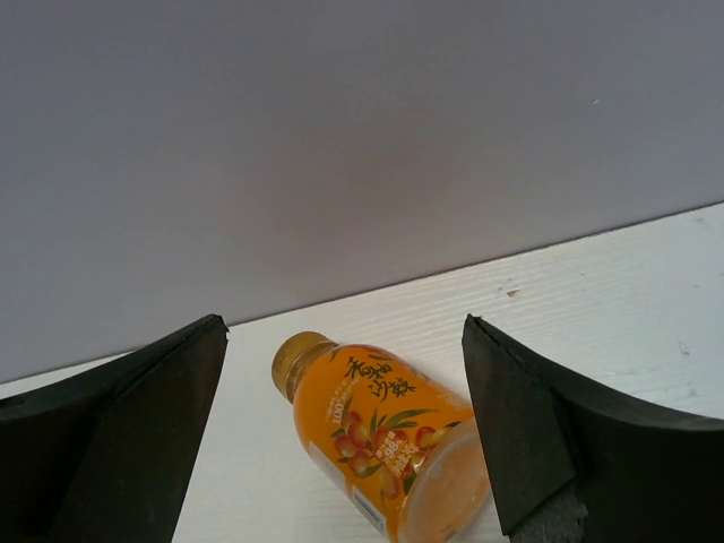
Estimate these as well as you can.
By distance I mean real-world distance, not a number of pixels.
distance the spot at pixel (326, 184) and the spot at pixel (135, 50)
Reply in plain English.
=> It's about 8.3 cm.
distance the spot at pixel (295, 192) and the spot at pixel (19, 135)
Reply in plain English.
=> It's about 10.0 cm.
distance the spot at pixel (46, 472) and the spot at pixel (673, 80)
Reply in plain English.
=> It's about 20.2 cm.
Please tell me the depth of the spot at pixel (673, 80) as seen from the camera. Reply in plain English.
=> The depth is 15.1 cm.
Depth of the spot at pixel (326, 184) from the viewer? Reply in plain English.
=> 18.7 cm from the camera.
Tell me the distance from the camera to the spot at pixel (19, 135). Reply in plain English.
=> Depth: 15.3 cm.
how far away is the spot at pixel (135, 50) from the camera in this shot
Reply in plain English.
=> Estimated at 12.9 cm.
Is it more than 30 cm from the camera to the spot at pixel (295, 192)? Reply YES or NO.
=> NO
